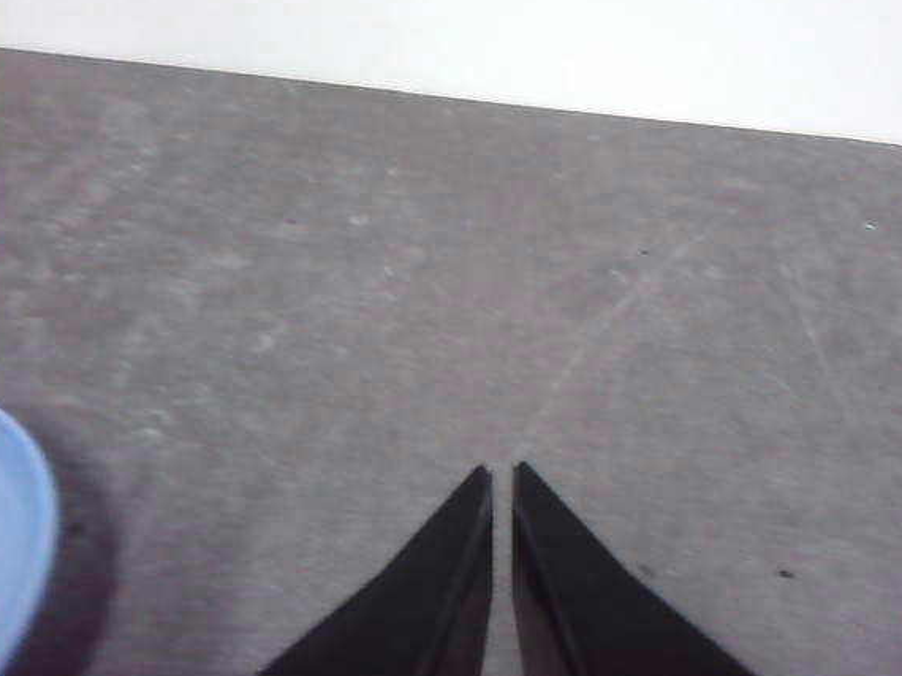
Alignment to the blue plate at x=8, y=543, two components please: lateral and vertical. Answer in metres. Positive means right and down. -0.157, 0.077
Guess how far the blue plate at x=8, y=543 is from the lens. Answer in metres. 0.227
